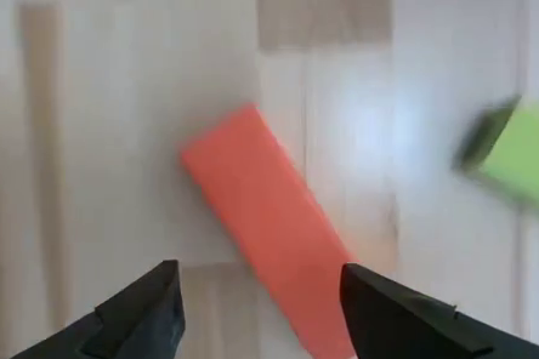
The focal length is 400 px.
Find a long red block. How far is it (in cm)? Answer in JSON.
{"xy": [238, 165], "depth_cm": 12.7}
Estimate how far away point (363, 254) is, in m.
0.14
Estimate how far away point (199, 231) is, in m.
0.14
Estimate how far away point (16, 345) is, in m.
0.15
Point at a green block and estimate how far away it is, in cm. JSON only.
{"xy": [532, 152], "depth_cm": 12.1}
